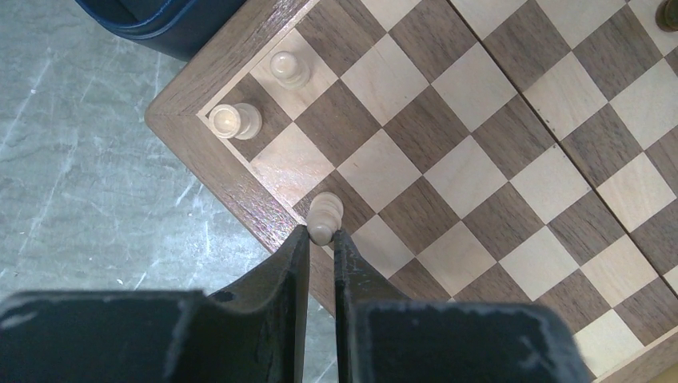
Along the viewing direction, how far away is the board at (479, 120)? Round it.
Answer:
Around 6 inches
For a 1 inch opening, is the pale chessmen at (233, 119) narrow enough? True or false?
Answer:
True
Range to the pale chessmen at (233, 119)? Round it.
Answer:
Around 5 inches
